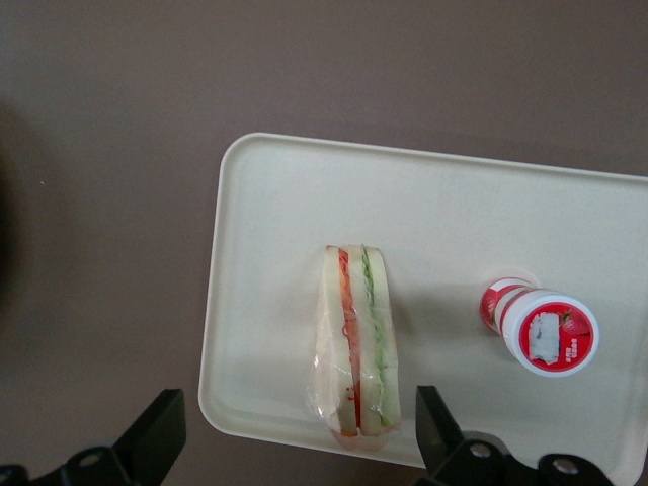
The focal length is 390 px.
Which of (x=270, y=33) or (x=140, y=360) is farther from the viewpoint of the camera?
(x=140, y=360)

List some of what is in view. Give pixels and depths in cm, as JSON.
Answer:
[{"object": "sandwich", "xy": [357, 340], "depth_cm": 26.2}]

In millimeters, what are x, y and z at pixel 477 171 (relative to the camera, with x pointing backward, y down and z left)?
(-320, -63, -123)

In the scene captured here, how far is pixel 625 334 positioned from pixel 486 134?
0.200 m

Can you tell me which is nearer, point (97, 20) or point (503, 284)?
point (503, 284)

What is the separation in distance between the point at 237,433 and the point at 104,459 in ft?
0.899

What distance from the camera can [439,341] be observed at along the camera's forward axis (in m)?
0.334

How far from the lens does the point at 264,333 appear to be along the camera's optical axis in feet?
1.139

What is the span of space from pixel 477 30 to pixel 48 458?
54.8 centimetres

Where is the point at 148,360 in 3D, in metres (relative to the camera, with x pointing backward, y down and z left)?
(-0.362, 0.104, 0.166)

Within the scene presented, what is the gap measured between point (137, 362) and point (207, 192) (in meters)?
0.172

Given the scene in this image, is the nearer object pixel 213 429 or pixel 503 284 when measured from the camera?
pixel 503 284

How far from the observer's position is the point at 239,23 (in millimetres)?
329

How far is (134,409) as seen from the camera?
36.7 cm

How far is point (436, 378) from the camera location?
0.336 metres

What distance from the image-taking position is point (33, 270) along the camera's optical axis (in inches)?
14.35

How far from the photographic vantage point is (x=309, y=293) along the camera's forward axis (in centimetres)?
34.1

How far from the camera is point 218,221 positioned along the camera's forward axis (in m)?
0.335
